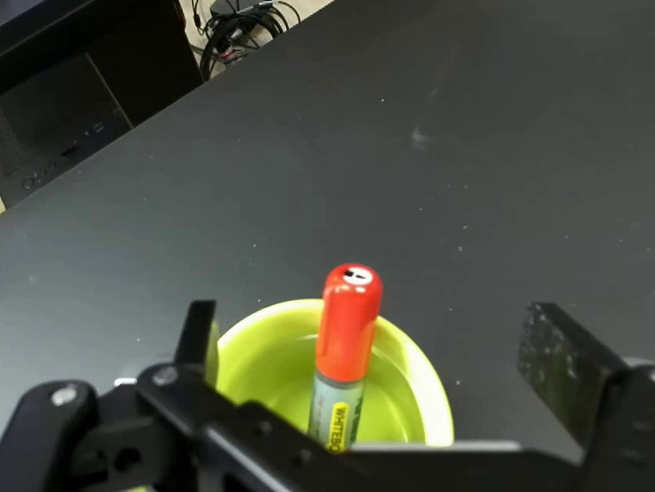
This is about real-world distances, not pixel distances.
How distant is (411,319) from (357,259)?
43mm

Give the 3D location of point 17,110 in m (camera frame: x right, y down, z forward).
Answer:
(-0.433, -0.190, 0.753)

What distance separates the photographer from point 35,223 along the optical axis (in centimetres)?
33.2

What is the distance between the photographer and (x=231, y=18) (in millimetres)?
1312

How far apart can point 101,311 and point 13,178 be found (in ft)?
1.713

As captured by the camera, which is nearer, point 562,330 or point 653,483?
point 653,483

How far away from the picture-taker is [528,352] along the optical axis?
164 millimetres

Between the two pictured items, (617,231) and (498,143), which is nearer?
(617,231)

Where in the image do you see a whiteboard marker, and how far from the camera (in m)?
(346, 337), 0.180 m

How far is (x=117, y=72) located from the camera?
41.6 centimetres

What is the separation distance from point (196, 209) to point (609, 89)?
0.808ft

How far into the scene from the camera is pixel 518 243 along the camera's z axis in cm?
30.7

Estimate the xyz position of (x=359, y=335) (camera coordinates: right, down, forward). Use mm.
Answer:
(10, 28, 180)

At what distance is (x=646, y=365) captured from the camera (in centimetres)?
12.9

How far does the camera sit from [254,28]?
1.343 meters

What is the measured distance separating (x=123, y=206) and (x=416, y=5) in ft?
0.754

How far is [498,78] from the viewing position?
352 mm

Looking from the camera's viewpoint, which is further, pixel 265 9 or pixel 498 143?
pixel 265 9
